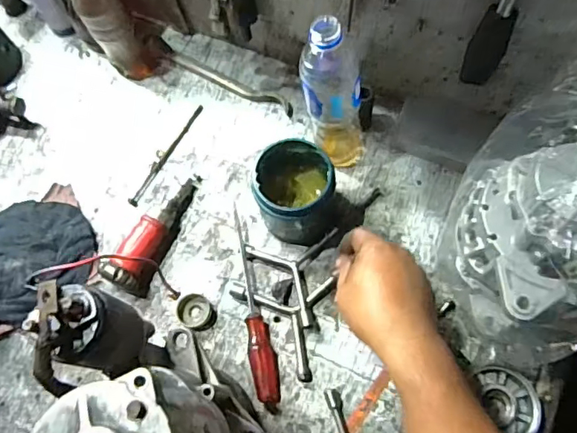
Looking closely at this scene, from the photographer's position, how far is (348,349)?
588mm

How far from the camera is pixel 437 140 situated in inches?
25.52

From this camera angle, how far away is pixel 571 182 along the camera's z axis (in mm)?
402

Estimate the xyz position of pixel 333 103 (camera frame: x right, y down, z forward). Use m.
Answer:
(0.047, -0.118, 0.541)

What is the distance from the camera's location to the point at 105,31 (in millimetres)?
650

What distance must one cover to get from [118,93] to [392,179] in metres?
0.40

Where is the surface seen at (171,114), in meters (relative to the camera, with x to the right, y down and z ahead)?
(-0.159, -0.139, 0.710)

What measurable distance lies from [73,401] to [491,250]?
36.7 centimetres

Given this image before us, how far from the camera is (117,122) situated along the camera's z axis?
2.342ft

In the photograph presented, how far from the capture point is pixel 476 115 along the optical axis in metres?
0.61

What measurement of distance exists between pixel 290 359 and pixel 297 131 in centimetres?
28.9

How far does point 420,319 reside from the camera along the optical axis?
0.45 meters

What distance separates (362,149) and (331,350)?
0.25 meters

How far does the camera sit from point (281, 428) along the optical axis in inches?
22.03

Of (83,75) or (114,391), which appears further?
(83,75)

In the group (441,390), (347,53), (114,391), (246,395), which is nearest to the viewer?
(114,391)

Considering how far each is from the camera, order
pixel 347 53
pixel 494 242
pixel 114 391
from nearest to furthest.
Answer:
pixel 114 391 < pixel 494 242 < pixel 347 53

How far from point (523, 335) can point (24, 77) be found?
28.91 inches

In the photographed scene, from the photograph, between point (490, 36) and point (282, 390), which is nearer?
point (490, 36)

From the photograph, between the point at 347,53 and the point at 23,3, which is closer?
the point at 347,53

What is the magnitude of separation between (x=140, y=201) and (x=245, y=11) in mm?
270

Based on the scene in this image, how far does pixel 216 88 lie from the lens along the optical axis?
723 millimetres

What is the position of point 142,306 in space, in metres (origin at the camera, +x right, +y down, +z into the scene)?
(-0.174, 0.107, 0.627)
